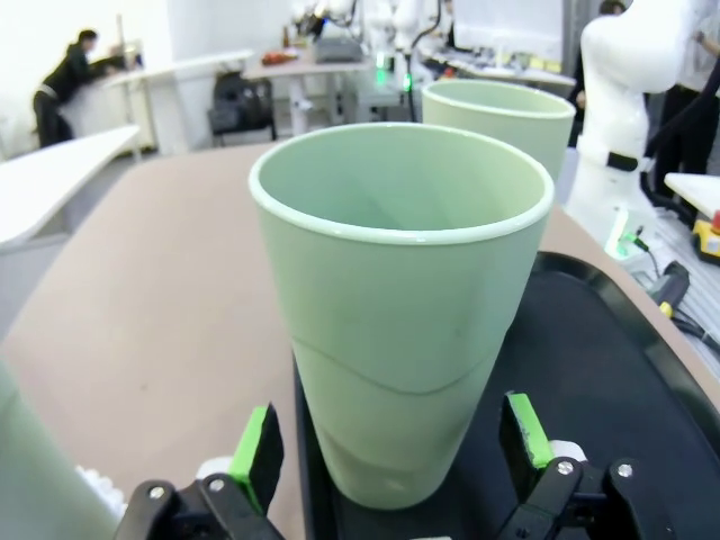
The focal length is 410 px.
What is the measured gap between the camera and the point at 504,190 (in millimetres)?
128

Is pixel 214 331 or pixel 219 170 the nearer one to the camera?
pixel 214 331

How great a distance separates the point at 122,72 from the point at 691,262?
412.1 cm

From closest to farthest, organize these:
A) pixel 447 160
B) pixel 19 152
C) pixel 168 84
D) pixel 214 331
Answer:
pixel 447 160 → pixel 214 331 → pixel 168 84 → pixel 19 152

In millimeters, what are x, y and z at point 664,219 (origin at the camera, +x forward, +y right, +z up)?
(721, 672, 126)

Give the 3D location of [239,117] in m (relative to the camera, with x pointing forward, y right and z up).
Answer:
(2.567, -0.818, 1.084)

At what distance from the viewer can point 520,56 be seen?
5.672ft

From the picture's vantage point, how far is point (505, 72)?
1.731 m

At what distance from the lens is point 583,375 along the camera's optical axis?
0.800ft

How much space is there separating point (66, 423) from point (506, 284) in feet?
0.915

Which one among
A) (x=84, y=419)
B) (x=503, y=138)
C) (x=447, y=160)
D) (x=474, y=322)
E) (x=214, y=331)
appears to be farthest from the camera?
(x=214, y=331)

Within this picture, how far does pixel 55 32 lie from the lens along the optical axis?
2.891 metres

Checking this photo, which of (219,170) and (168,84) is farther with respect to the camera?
(168,84)

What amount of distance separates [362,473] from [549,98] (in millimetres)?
225

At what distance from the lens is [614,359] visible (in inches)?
9.89

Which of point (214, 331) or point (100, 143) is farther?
point (100, 143)

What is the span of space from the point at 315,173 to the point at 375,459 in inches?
4.17

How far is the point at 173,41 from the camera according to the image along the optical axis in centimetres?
284.6

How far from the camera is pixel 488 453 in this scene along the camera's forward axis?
0.204 m

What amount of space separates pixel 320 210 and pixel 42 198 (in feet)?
2.350

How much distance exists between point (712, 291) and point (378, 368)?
745 mm

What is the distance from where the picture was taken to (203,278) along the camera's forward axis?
0.345 meters

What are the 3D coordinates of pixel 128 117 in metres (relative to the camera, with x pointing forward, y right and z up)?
(2.847, -1.909, 1.320)
